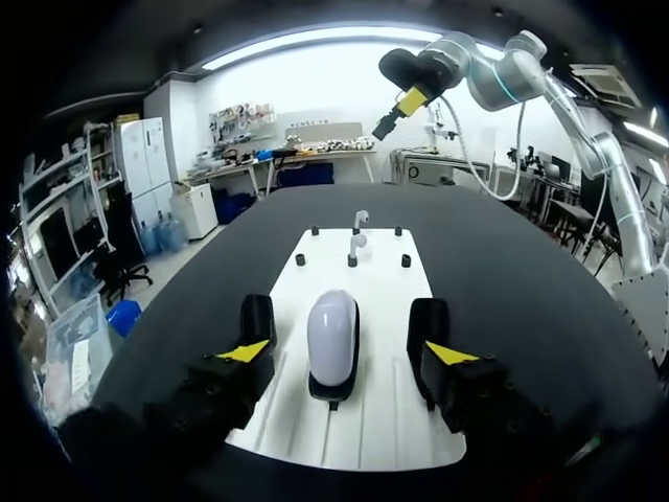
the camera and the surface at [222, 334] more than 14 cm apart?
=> yes
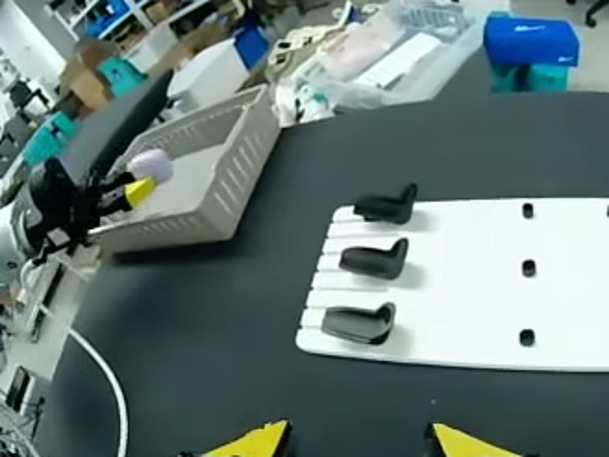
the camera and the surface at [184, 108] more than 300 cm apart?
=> no
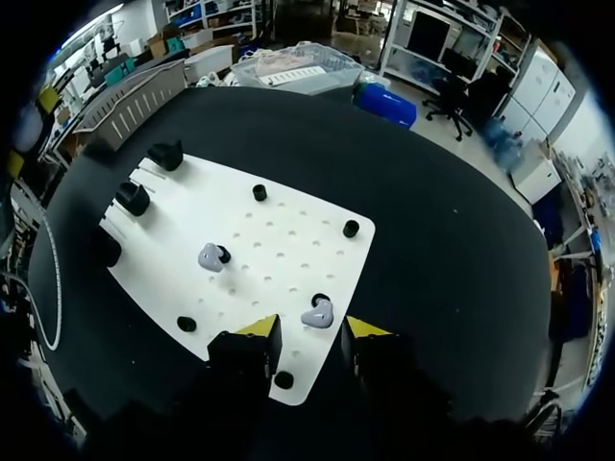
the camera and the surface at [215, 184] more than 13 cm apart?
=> yes
